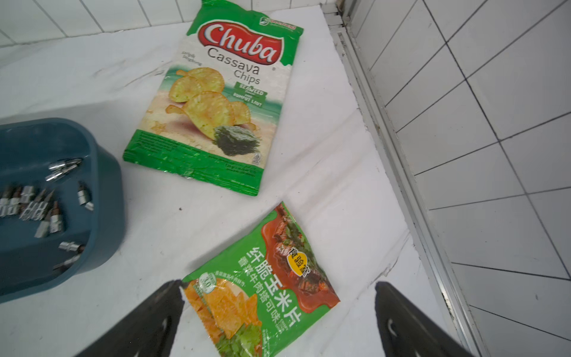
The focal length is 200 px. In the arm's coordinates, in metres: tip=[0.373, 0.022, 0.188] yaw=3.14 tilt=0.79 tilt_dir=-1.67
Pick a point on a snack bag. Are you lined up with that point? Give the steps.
Snack bag: at (205, 133)
Spot straight below the gripper: (269, 267)
Offset right in the picture ≈ -0.093 m
Offset up in the picture ≈ 0.163 m
Picture right, in the arm's axes = (cos(yaw), sin(yaw)) = (cos(3.14), sin(3.14)) = (-1.000, 0.002)
Picture up, in the arm's axes = (-sin(yaw), cos(yaw)) = (-0.002, -1.000)
Move = offset right · picture right + offset up · picture up = -0.093 · (-1.000, 0.002) + 0.163 · (-0.002, -1.000) = (0.093, -0.163) m
Target = tip + move = (0.373, 0.022) + (0.093, -0.163) = (0.466, -0.141) m
Distance to move = √(0.093² + (-0.163)²) = 0.188 m
Lined up (within 0.02 m)? 0.188 ≥ 0.02, so no
